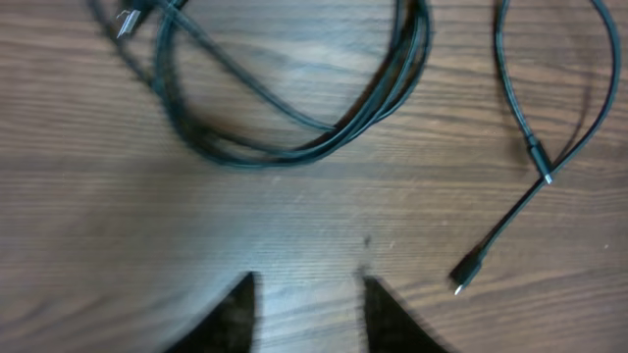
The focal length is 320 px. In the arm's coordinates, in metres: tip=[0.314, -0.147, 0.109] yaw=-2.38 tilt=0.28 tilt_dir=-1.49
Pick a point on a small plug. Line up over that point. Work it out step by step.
Small plug: pixel (465, 271)
Going straight down, the gripper lands at: (281, 187)
Error right in the picture ~ 0.143 m
Error up in the picture ~ -0.074 m
Picture right, in the arm's axes = (cos(yaw), sin(yaw)) = (cos(-2.38), sin(-2.38)) = (-0.724, -0.690)
Picture up, in the arm's axes = (-sin(yaw), cos(yaw)) = (0.690, -0.724)
Move = error right * picture right + error up * picture up = 0.143 * (-0.724, -0.690) + (-0.074) * (0.690, -0.724) = (-0.155, -0.045) m
Goal = tip + move = (0.314, -0.147) + (-0.155, -0.045) = (0.159, -0.192) m
Length of the move = sqrt((-0.155)**2 + (-0.045)**2) = 0.161 m
Lined up before the move (within 0.02 m)? 0.161 >= 0.02, so no
